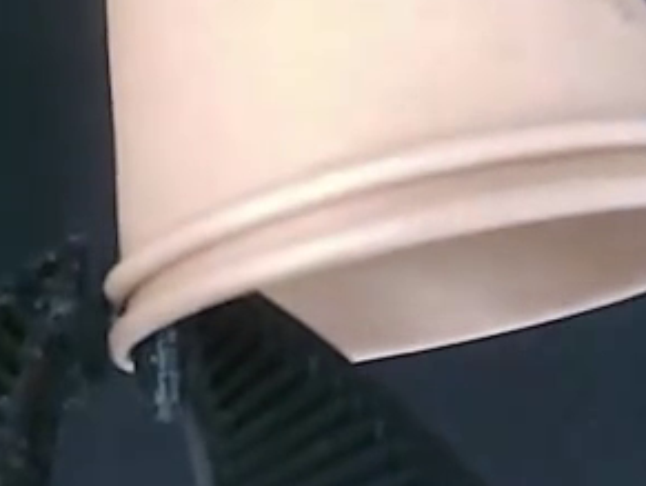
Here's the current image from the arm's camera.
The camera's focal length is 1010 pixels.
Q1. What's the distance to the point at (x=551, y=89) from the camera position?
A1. Around 10.0 cm

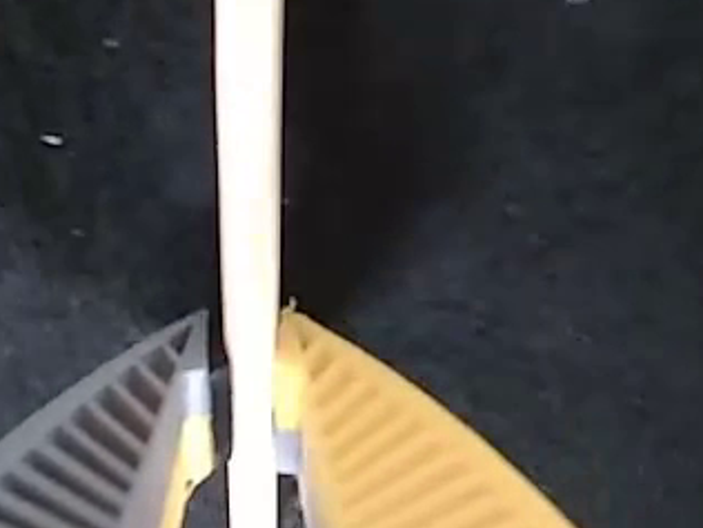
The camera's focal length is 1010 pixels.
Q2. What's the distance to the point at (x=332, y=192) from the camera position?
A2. Around 11.3 cm

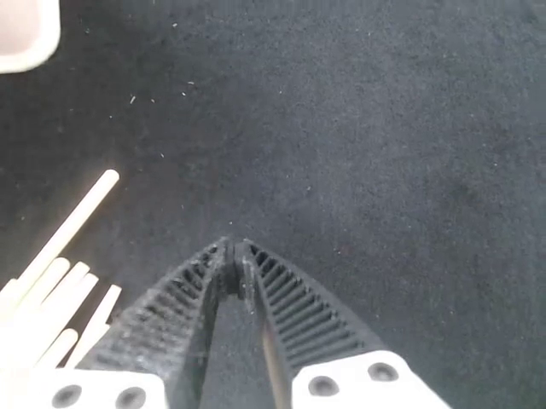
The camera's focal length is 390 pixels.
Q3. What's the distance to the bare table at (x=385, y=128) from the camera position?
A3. Around 16.7 cm

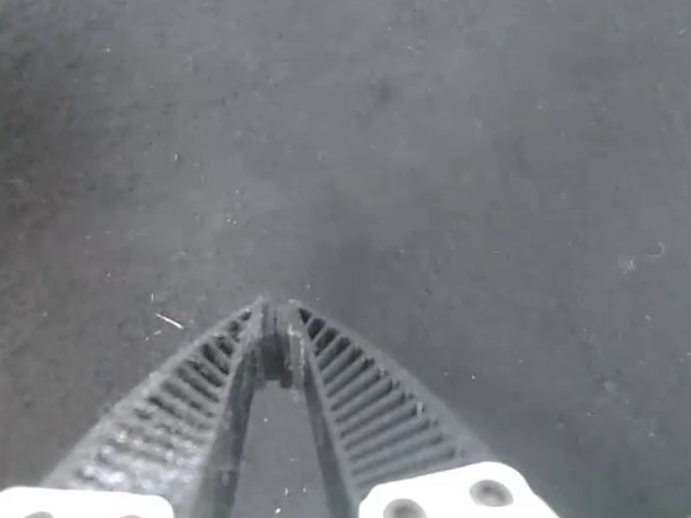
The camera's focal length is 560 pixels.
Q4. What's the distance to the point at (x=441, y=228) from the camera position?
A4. Around 16.7 cm

